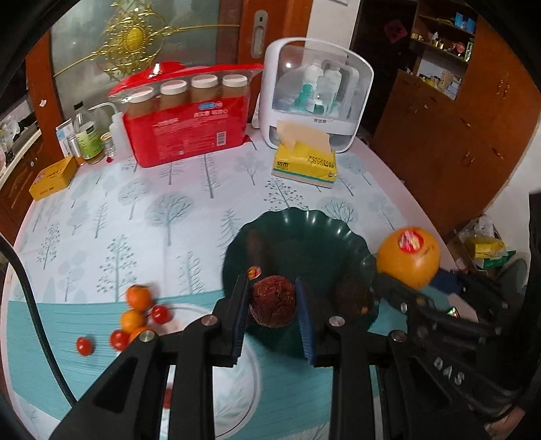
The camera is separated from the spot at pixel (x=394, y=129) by 62.7 in.
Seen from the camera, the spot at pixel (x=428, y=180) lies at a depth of 54.4 in.
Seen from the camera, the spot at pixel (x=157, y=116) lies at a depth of 12.7 in.
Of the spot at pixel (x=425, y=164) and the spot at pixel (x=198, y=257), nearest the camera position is the spot at pixel (x=198, y=257).
